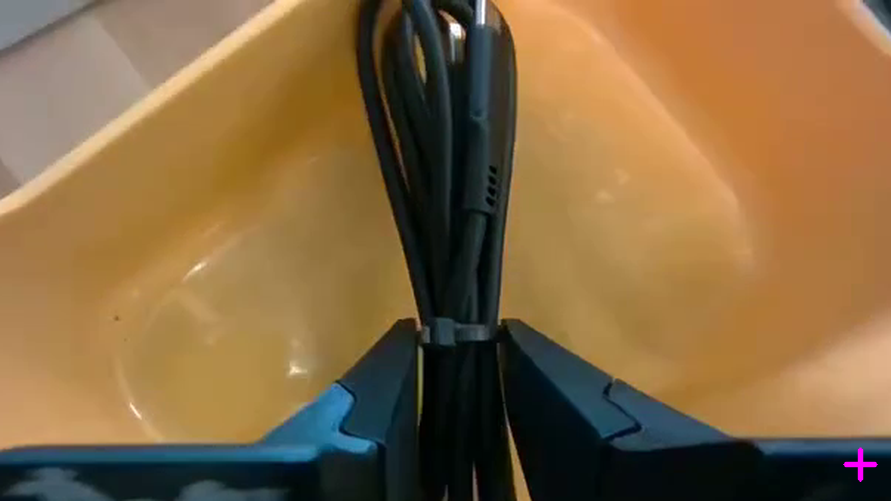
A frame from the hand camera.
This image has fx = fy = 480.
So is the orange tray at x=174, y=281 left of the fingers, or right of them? left
